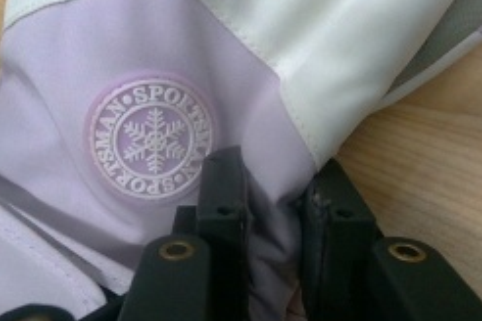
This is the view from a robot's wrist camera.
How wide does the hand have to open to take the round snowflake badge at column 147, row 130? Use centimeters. 2.4cm
